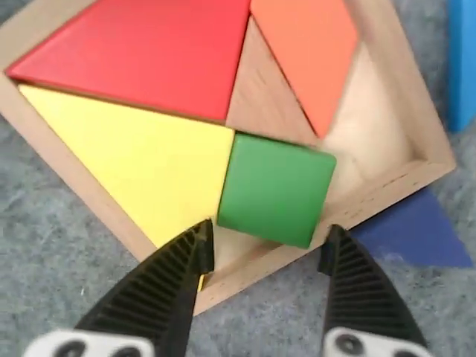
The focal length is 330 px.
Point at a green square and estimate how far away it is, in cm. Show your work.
Position in the image: (274, 190)
Endpoints: (226, 177), (323, 203)
Apparent size = sqrt((323 - 226)^2 + (203 - 177)^2) = 100 px
True size: about 3.7 cm
Distance = focal length * true size / apparent size = 330 * 3.7 / 100 = 12.2 cm
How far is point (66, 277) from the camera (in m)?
0.140
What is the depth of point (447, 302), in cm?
16.0
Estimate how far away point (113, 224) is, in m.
0.124
